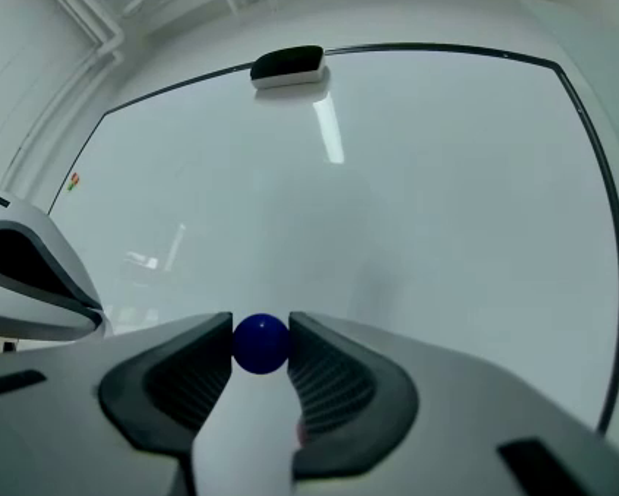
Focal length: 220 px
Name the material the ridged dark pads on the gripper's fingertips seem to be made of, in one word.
Rubber
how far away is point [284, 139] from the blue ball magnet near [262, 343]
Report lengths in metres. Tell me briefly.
I'd say 0.223 metres.
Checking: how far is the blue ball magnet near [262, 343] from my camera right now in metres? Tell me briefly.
That's 0.116 metres.
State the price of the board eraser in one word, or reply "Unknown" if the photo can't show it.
Unknown
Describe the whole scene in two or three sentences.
A gripper with pale fingers and dark ridged tips holds a small, shiny dark blue ball in front of a large whiteboard with a thin dark frame. A black and white eraser is stuck near the top of the board, and a small colourful item is at its left edge. White pipes run along the pale wall at the upper left.
